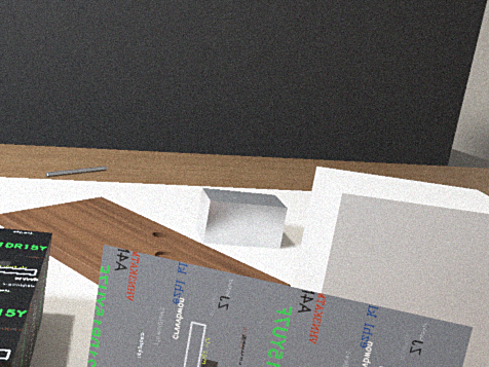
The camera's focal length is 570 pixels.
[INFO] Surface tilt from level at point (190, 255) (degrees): 0
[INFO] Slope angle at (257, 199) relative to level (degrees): 1
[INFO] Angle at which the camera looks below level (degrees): 15
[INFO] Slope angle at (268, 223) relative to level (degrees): 90
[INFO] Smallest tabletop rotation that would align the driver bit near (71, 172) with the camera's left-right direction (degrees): 53
